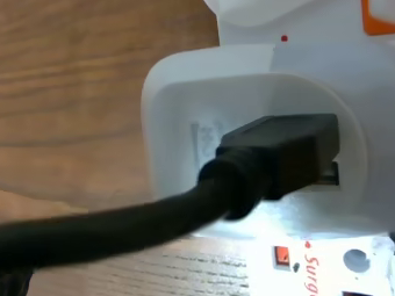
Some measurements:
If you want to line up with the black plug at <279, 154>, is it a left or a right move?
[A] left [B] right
B
